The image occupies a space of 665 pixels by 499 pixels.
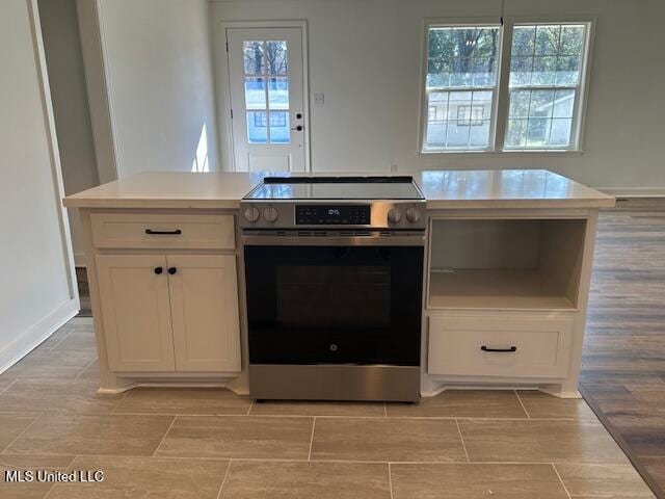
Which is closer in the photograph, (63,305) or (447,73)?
(63,305)

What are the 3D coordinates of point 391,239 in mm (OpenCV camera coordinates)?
(218, -37, 1880)

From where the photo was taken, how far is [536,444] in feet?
6.05

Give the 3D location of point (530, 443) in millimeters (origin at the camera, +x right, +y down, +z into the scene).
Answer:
(721, 706, 1849)

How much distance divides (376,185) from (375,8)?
14.9ft

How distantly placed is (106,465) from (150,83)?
3.31 meters

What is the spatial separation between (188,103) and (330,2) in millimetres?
2149

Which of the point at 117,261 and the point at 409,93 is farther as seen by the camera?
the point at 409,93

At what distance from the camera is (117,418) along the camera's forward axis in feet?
6.64

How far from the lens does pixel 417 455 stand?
1787 millimetres

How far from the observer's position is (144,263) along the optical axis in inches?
80.4

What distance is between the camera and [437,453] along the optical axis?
180 cm

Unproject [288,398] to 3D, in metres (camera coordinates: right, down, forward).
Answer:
(-0.18, 0.62, 2.10)

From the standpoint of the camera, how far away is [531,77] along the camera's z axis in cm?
623

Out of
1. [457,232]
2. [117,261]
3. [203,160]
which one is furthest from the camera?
[203,160]

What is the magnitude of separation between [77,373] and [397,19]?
5268mm

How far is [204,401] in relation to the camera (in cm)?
214

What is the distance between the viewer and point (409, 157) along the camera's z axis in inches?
253

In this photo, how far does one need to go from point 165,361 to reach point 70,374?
1.87 ft

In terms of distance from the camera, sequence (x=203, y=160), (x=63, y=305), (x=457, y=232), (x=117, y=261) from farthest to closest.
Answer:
(x=203, y=160), (x=63, y=305), (x=457, y=232), (x=117, y=261)

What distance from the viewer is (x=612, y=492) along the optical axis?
1.60 meters

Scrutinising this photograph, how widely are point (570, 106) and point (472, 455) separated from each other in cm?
572

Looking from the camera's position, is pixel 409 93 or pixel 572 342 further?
pixel 409 93
